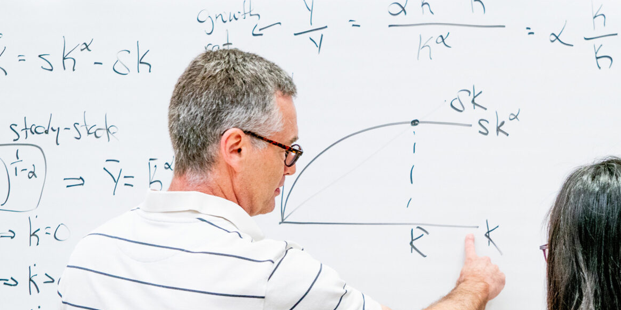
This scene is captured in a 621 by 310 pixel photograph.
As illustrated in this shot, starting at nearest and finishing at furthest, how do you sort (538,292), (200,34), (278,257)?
(278,257) → (538,292) → (200,34)

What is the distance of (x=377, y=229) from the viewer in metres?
1.17

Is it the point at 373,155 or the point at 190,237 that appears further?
the point at 373,155

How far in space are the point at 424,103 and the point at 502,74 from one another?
0.59 ft

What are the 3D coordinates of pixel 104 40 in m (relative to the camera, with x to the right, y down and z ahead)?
(-0.44, -0.25, 1.38)

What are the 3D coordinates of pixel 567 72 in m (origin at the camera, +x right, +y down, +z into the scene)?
(0.55, -0.18, 1.09)

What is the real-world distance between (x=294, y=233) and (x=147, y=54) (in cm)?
52

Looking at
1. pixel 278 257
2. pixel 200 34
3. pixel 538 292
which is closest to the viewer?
pixel 278 257

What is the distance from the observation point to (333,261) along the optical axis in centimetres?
119

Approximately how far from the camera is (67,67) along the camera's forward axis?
140 centimetres

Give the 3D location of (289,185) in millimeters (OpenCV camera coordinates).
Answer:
(-36, 69, 1216)

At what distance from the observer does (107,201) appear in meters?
1.34

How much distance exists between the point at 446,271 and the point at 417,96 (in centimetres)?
39

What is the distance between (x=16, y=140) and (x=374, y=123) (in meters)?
0.83

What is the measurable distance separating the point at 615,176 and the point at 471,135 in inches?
20.7

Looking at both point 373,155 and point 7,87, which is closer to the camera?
point 373,155

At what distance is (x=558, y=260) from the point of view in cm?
64

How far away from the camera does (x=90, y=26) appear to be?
54.7 inches

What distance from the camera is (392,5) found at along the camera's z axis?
47.1 inches

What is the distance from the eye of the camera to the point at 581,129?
107cm

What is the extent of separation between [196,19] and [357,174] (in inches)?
19.8

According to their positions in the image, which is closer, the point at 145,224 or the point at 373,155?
the point at 145,224

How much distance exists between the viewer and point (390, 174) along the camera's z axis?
1167 millimetres
